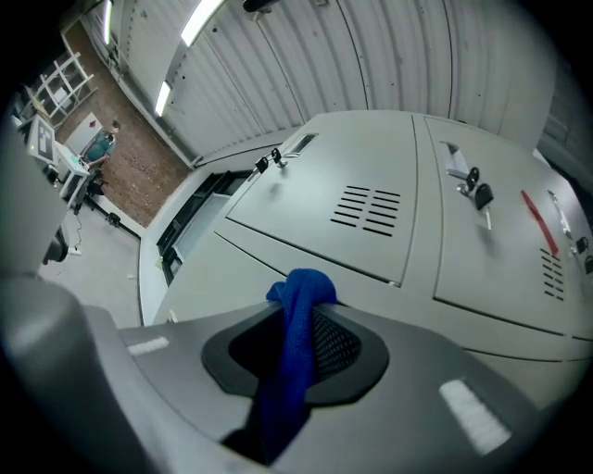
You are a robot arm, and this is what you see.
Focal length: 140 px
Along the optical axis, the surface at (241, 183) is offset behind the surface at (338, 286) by 2.3 m.
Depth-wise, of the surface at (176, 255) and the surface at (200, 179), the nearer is the surface at (176, 255).
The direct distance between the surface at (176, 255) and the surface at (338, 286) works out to 2.9 m.
